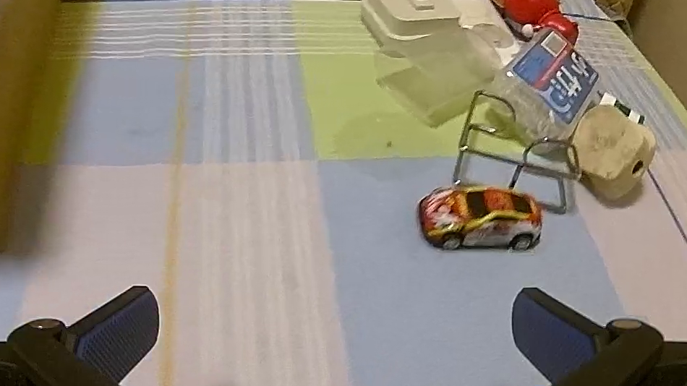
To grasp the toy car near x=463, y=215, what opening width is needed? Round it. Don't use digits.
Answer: three centimetres
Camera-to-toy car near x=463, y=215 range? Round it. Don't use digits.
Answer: twenty-six centimetres
